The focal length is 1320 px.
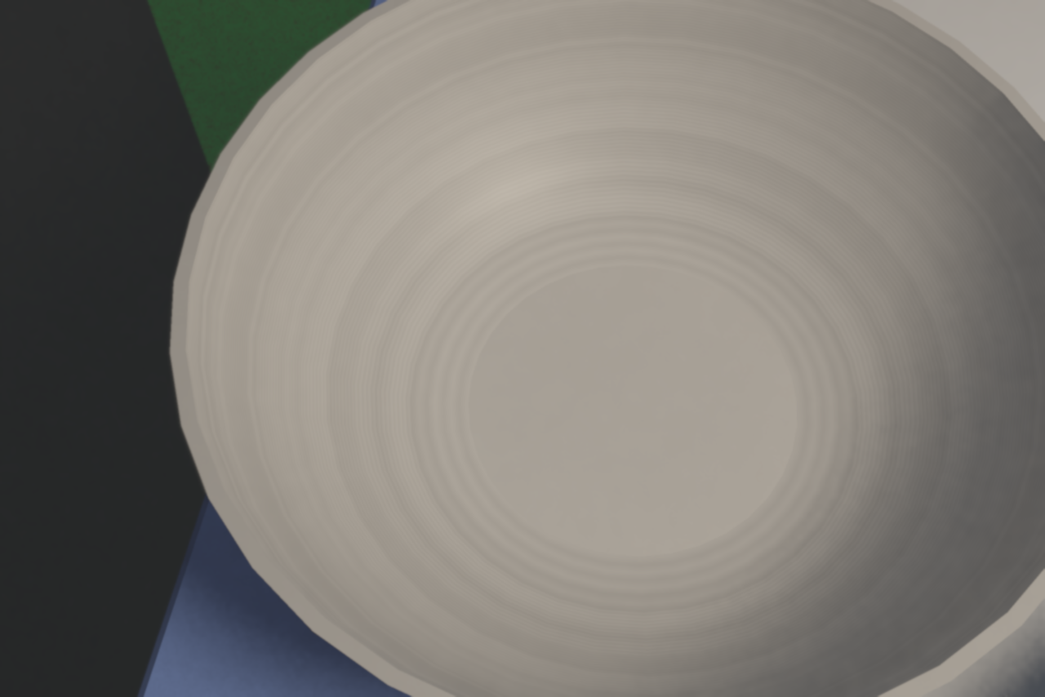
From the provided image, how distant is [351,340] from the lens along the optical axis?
0.989 ft

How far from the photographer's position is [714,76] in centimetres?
32.0

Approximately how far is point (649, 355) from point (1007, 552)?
3.79 inches

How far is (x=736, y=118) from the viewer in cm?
32.2

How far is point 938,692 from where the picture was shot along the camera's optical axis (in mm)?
274

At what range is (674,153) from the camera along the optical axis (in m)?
0.327

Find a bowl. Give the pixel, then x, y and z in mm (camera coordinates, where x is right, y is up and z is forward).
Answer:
[629, 348], at (26, 0, 313)

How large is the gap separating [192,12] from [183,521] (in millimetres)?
931

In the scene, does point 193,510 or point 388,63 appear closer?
point 388,63

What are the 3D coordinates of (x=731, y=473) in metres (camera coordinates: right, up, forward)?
(0.047, -0.028, 0.296)

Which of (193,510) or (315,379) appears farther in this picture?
(193,510)

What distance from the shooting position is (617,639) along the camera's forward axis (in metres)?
0.270

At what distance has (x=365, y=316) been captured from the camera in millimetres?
306

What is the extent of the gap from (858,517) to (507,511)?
0.076 metres

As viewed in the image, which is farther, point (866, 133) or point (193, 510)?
point (193, 510)

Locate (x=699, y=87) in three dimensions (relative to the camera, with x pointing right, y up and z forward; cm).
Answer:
(4.3, 6.4, 32.2)

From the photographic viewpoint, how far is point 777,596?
0.903 feet

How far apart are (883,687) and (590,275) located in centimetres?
13.3
